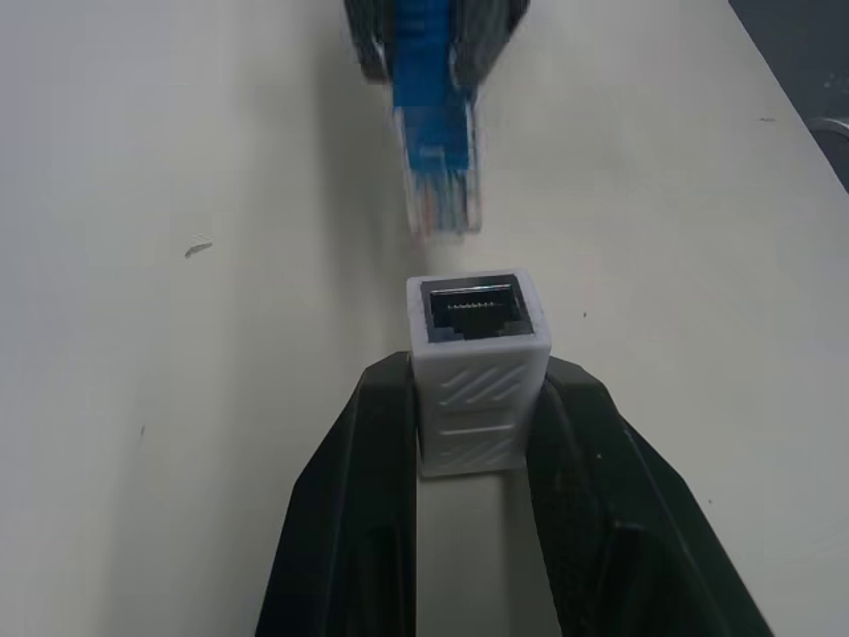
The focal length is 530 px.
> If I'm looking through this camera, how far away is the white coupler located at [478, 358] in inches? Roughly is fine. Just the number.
3
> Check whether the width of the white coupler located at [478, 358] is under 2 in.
yep
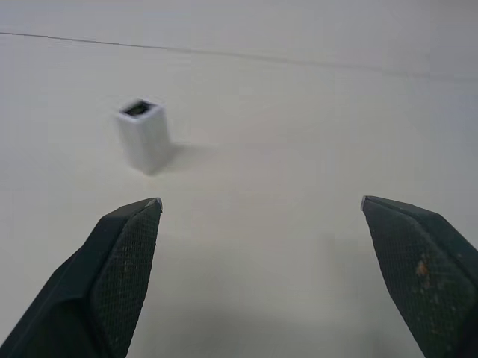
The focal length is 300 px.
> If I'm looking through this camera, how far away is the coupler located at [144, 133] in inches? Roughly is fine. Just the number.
5
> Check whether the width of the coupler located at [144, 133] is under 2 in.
yep
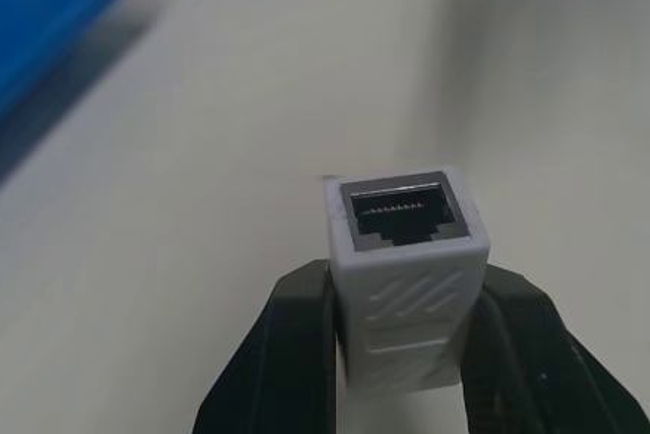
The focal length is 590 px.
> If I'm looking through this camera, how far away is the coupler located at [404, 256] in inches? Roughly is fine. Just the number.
3
